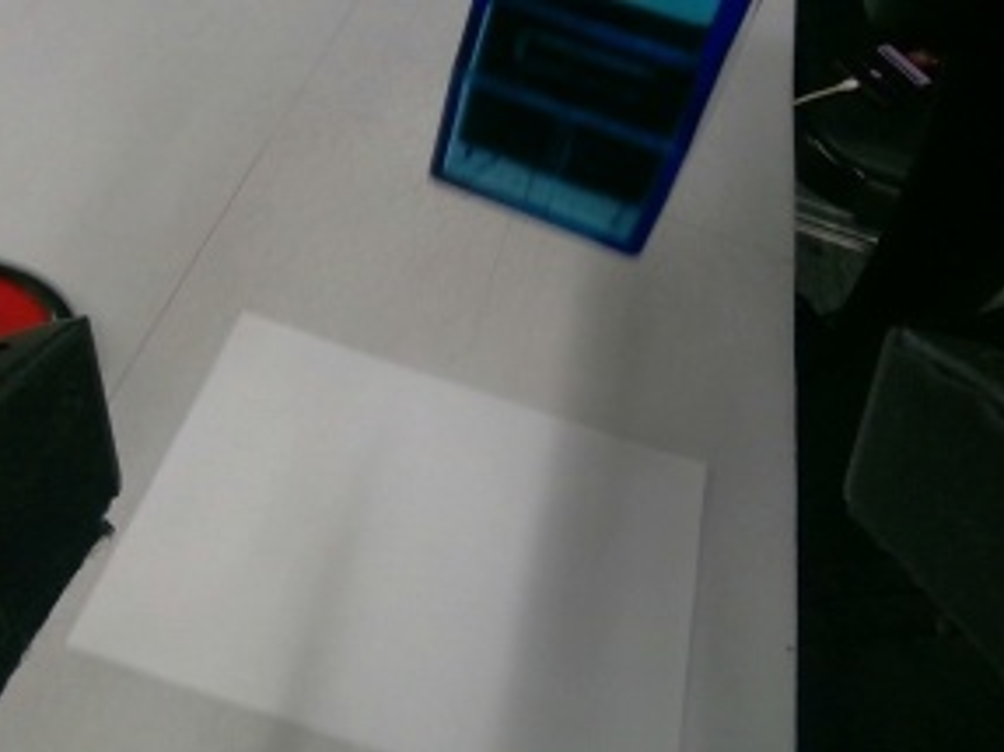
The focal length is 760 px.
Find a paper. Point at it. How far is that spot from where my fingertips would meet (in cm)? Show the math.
Where the fingertips would meet: pixel (464, 387), depth ≈ 10.8 cm
Paper: pixel (400, 568), depth ≈ 19.8 cm
Ahead = object depth - fingertip depth = 19.8 - 10.8 = 9.0 cm
Right of the fingertips ≈ -1.3 cm
Down from the fingertips ≈ 4.3 cm
Straight-line distance = √(ahead² + right² + down²) = √(9.0² + (-1.3)² + 4.3²) = 10.1 cm
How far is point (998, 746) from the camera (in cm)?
19.2
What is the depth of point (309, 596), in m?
0.190
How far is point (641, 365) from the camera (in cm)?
24.8
